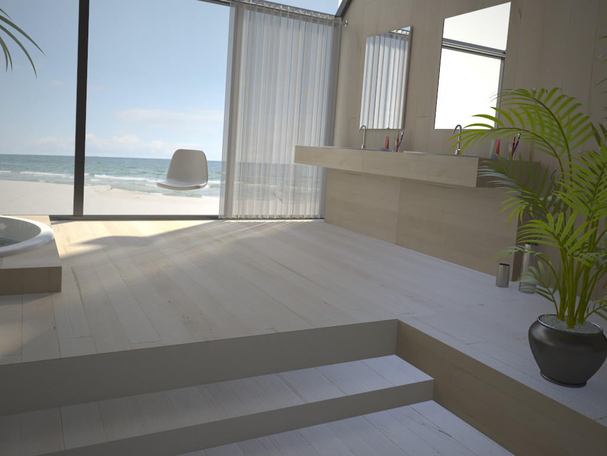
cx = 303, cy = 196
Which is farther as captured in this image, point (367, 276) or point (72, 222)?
point (72, 222)

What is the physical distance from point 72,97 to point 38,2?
7.91 ft

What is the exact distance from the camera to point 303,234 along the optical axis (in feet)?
15.1

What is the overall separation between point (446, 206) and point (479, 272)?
57 centimetres

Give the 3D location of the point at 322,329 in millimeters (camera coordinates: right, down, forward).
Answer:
(83, 571, 2260)

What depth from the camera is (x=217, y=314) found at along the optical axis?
2.33m

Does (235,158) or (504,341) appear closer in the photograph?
(504,341)

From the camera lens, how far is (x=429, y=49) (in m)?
4.29

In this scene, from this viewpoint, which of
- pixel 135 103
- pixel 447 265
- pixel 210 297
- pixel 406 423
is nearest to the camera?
pixel 406 423

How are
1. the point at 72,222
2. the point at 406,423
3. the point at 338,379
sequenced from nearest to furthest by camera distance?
the point at 406,423 < the point at 338,379 < the point at 72,222

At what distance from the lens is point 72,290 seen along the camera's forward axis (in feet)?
8.34

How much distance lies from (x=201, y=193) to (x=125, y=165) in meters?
2.22

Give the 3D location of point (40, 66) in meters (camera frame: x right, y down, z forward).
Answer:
(-6.66, -3.30, 13.30)

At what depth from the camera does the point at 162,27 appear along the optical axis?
14366 mm

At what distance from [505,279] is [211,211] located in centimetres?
1270

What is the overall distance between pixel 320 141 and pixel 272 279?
106 inches

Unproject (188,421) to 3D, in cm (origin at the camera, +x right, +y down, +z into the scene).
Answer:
(-39, 75, 176)

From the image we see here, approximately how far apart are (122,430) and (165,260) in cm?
166

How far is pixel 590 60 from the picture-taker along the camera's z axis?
3062 mm

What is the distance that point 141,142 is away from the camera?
572 inches

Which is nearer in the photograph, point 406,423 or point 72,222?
point 406,423

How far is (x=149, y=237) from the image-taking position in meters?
4.01

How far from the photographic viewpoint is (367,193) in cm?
480
